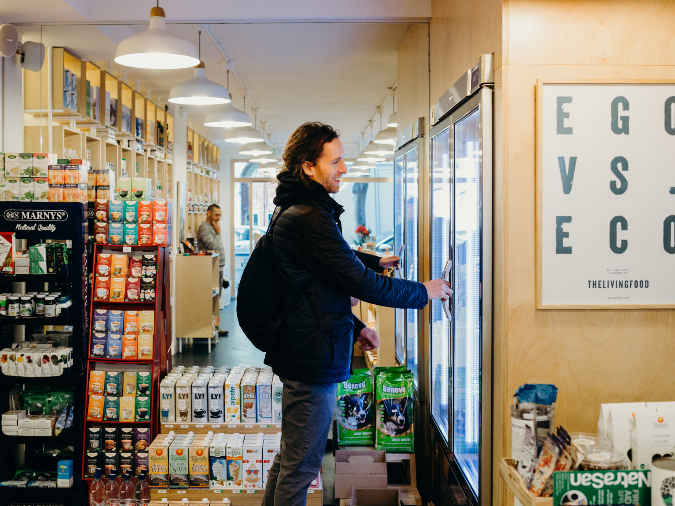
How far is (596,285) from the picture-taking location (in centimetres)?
233

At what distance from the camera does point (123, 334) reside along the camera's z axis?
149 inches

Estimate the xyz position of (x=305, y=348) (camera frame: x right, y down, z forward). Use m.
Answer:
(-0.12, 0.37, 2.45)

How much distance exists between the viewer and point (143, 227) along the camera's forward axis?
3880 mm

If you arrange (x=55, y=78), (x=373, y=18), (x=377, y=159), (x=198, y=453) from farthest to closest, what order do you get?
1. (x=377, y=159)
2. (x=55, y=78)
3. (x=373, y=18)
4. (x=198, y=453)

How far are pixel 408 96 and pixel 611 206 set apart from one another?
112 inches

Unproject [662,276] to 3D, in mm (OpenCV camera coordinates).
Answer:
(1192, 88, 2343)

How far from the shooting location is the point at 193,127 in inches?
431

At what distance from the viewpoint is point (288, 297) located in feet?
8.12

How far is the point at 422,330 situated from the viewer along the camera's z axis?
13.3ft

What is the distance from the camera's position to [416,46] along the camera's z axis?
462cm

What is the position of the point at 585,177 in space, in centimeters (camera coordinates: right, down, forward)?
(90, -27, 231)

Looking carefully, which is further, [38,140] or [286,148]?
[38,140]

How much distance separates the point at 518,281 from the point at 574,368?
1.30 ft

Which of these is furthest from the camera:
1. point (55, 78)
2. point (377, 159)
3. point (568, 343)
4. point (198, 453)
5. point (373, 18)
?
point (377, 159)

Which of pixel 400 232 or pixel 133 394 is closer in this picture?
pixel 133 394

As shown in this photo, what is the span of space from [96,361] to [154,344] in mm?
392

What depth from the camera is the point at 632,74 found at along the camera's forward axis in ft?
7.59

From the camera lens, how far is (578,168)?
2.31 meters

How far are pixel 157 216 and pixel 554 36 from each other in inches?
101

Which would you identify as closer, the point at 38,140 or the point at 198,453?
the point at 198,453

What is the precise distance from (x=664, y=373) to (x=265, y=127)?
10497 millimetres

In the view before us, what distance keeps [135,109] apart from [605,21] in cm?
587
